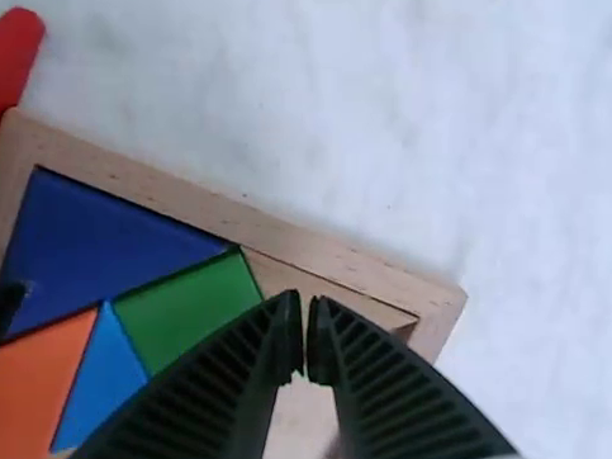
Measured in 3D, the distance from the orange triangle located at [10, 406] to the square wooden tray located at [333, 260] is 9.6 cm.
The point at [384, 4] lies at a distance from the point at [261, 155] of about 4.8 cm.
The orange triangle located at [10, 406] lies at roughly 15.8 cm from the camera.
